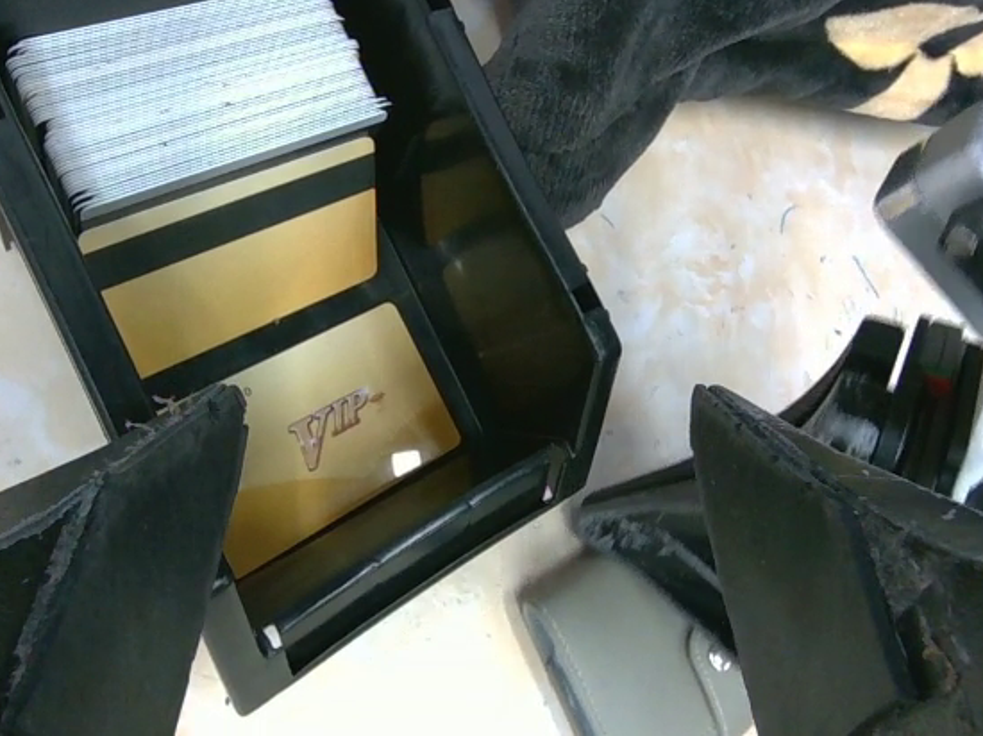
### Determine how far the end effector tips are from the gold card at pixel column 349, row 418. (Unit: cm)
10.5 cm.

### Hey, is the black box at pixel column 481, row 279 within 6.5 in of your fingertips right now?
Yep.

